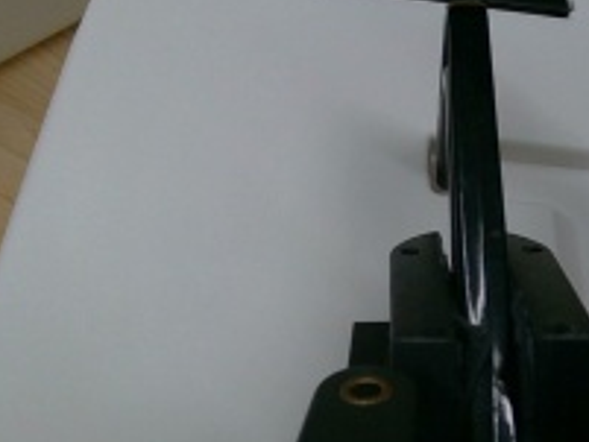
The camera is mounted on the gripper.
Q: Give the depth of the thin black handle at (x=467, y=165) relative to the camera.
A: 9.6cm
Q: What distance is the surface at (x=467, y=182) from the camera at?
A: 9.4cm
Q: Estimate depth: the surface at (x=473, y=288).
A: 8.7cm
Q: Based on this photo, what's the distance between the surface at (x=473, y=133) and the thin black handle at (x=467, y=165)?
A: 0.7cm
Q: Checking: how far is the surface at (x=432, y=387) from my camera right now?
A: 7.6cm
